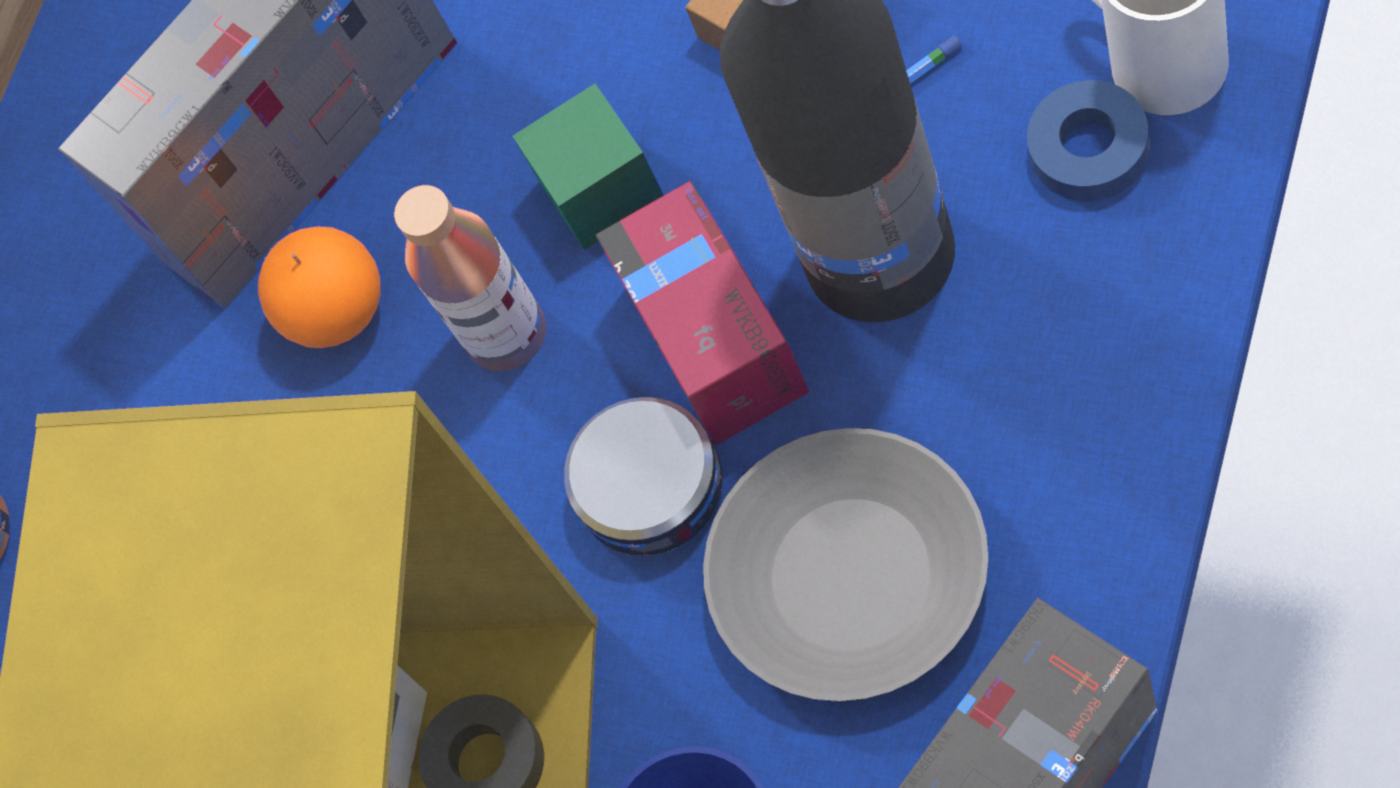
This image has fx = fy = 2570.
### closest to cam between the box seen at (704, 313) and the surface at (179, 739)?
The surface at (179, 739)

### Estimate depth: the surface at (643, 423). [meters]
Approx. 1.43 meters

### What's the as-the-crow-flies distance from the surface at (807, 621) to the box seen at (704, 313), in meters?
Approx. 0.18 meters

### How far are the surface at (909, 94) and the surface at (1066, 128) from each other, in meters?
Approx. 0.20 meters

### How far off is the surface at (415, 540) from whoever took this picture, in meters?
Approx. 1.30 meters

### For this image, determine the depth of the surface at (807, 621). [meters]
Approx. 1.40 meters

